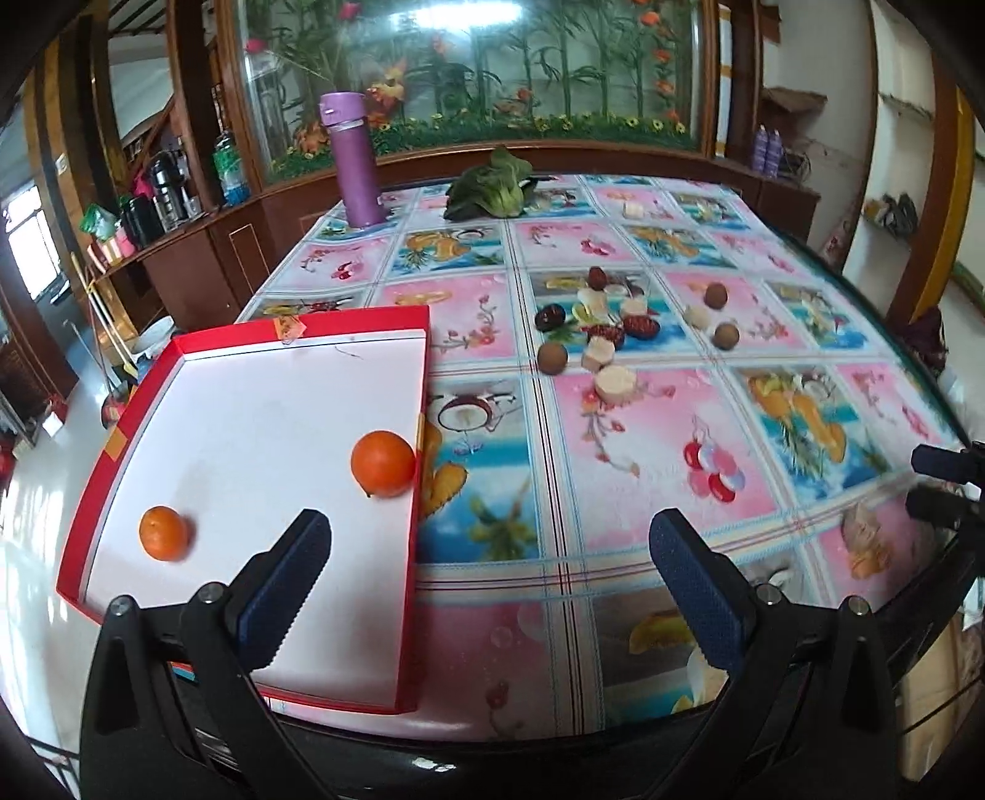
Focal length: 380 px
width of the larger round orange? ~3.5 centimetres
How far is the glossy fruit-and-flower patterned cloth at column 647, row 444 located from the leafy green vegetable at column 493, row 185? ~38.6 centimetres
